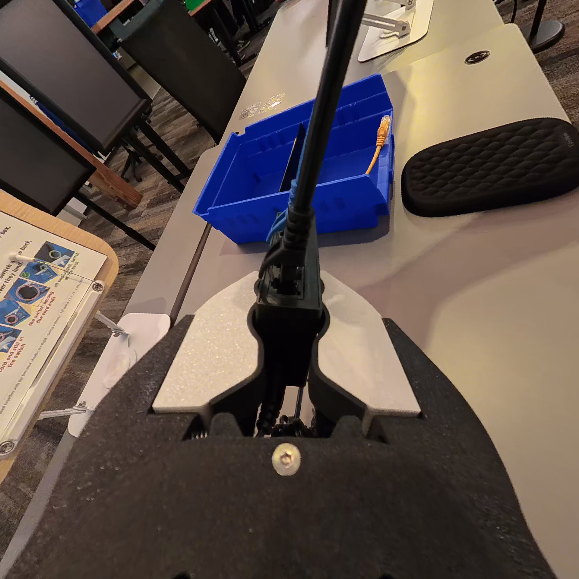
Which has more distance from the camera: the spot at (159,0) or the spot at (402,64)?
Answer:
the spot at (159,0)
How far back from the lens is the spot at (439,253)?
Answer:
29.5 cm
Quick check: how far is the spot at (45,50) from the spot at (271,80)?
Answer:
63.1 cm
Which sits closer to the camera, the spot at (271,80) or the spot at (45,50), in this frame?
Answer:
the spot at (45,50)
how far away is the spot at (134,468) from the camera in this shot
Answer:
5.0 cm
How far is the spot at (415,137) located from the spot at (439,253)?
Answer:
23.4 cm
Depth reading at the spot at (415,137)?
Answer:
40.1 cm
